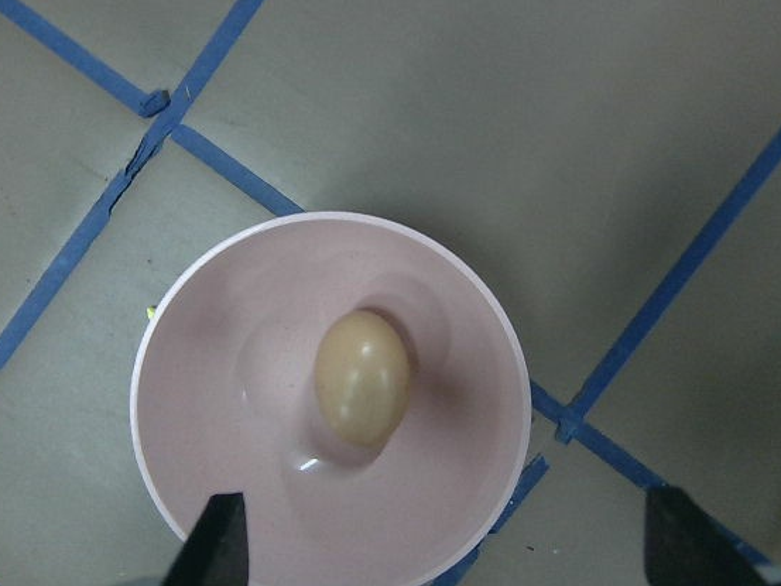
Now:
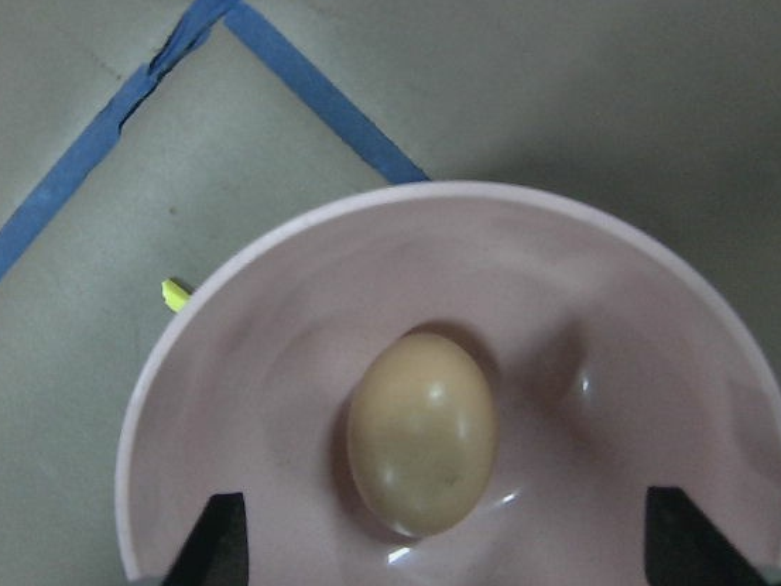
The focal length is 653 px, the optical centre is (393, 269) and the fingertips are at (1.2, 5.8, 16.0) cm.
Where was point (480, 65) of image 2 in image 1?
[336, 143]
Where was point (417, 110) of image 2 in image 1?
[300, 177]
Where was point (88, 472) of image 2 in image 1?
[105, 451]
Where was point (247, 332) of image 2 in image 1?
[208, 326]
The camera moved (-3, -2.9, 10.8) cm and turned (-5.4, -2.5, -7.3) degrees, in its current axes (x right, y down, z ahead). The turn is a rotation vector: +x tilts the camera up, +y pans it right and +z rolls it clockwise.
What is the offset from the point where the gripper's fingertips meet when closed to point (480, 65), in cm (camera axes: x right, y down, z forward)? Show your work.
In image 1: (336, 143)
Lens distortion: small
Corrected for the turn = (336, 143) rotated by (5.4, 2.5, 7.3) degrees = (384, 74)
Parallax in x = 384 − 480 = -96 px
Pixels from centre = 384 − 393 = -9 px
Depth = (focal length × move right − pixels from centre × move ahead) ÷ parallax = (653 × (-3) − (-9) × 10.8) ÷ (-96) = (-1959 − (-97.2)) ÷ (-96) = -1861.8 ÷ (-96) = 19.4 cm
Right of the camera = (x − centre x) × depth ÷ focal length = (480 − 393) × 19.4 ÷ 653 = 2.6 cm
Down from the camera = (y − centre y) × depth ÷ focal length = (65 − 269) × 19.4 ÷ 653 = -6.1 cm
Offset = (right, down, depth) − fingertips = (2.6, -6.1, 19.4) − (1.2, 5.8, 16.0) = (1.4, -11.9, 3.4) cm
If I closed now, would that point be between the fingertips? no
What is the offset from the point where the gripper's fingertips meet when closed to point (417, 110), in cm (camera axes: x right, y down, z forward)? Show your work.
In image 1: (300, 177)
Lens distortion: small
Corrected for the turn = (300, 177) rotated by (5.4, 2.5, 7.3) degrees = (344, 104)
Parallax in x = 344 − 417 = -73 px
Pixels from centre = 344 − 393 = -49 px
Depth = (focal length × move right − pixels from centre × move ahead) ÷ parallax = (653 × (-3) − (-49) × 10.8) ÷ (-73) = (-1959 − (-529.2)) ÷ (-73) = -1429.8 ÷ (-73) = 19.6 cm
Right of the camera = (x − centre x) × depth ÷ focal length = (417 − 393) × 19.6 ÷ 653 = 0.7 cm
Down from the camera = (y − centre y) × depth ÷ focal length = (110 − 269) × 19.6 ÷ 653 = -4.8 cm
Offset = (right, down, depth) − fingertips = (0.7, -4.8, 19.6) − (1.2, 5.8, 16.0) = (-0.5, -10.6, 3.6) cm
If I closed now, would that point be between the fingertips? no
